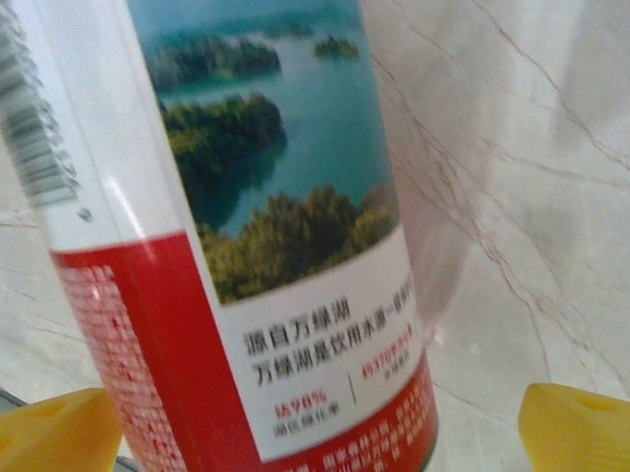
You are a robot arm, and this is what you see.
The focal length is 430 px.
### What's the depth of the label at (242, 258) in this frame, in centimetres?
5.5 centimetres or so.

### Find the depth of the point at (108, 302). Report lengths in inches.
It's about 2.3 inches away.

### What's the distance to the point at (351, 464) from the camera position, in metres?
I'd estimate 0.064 metres.

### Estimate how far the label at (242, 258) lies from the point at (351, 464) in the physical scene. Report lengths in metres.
Roughly 0.037 metres.

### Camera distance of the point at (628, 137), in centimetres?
Depth: 9.4 centimetres.

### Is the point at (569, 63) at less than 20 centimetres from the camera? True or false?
True

